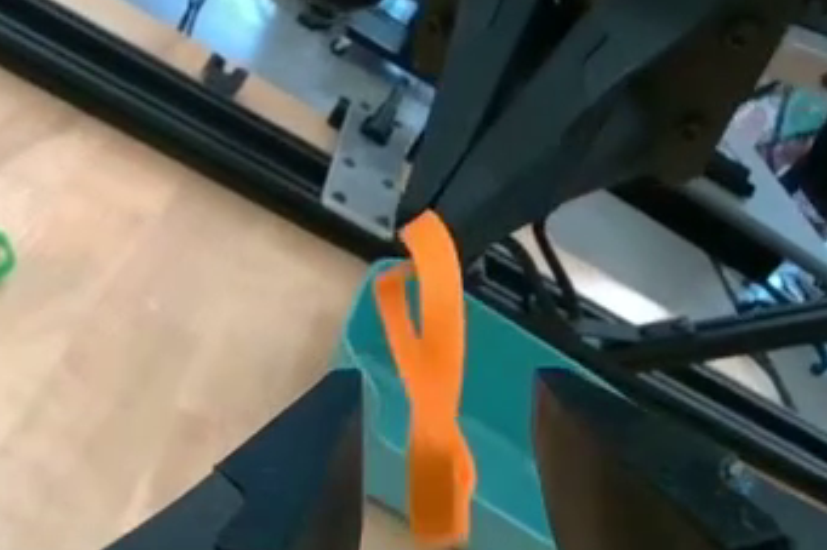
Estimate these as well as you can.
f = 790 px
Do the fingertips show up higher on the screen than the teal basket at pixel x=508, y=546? Yes
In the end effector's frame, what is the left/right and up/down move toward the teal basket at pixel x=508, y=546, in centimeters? Right by 4.4 cm, down by 15.6 cm
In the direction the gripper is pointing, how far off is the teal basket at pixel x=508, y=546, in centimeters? 16.6 cm
